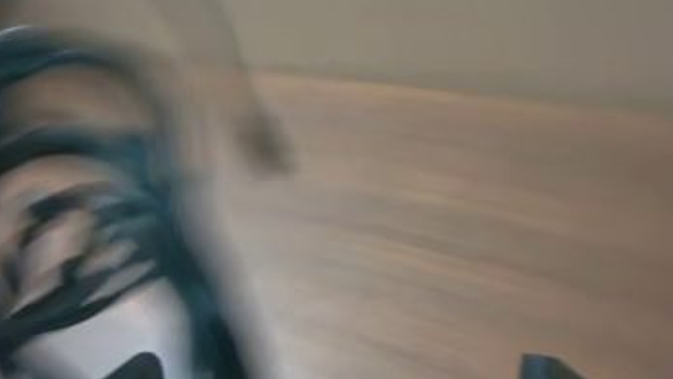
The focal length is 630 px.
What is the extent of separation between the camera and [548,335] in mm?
428

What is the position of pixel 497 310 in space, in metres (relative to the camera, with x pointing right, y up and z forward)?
(0.116, -0.087, 0.453)

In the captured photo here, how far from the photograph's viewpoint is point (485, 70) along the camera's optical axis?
2.200ft

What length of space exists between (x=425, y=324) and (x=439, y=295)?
0.092ft

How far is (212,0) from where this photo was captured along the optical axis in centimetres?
79.0

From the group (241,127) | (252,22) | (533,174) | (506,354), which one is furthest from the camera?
(252,22)

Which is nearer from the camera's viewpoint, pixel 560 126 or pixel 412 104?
pixel 560 126

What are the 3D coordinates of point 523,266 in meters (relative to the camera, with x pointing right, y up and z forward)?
(0.144, -0.059, 0.479)

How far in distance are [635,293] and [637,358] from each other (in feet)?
0.179

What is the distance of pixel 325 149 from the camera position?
2.165ft

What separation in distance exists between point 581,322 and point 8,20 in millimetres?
1001

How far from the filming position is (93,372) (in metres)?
0.494

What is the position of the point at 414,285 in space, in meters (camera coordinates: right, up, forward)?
(0.061, -0.074, 0.490)

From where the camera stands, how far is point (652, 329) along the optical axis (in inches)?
16.26

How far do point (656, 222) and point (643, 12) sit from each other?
0.202 metres

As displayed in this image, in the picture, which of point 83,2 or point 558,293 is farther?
point 83,2

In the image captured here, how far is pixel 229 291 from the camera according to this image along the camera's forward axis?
0.530 m

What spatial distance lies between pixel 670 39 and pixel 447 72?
9.00 inches

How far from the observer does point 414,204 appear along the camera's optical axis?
0.562 metres

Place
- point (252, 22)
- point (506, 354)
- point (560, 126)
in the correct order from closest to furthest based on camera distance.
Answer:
point (506, 354) → point (560, 126) → point (252, 22)

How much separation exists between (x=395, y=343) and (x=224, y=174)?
11.69 inches

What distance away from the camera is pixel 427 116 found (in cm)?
66.2

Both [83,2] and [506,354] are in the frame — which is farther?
[83,2]
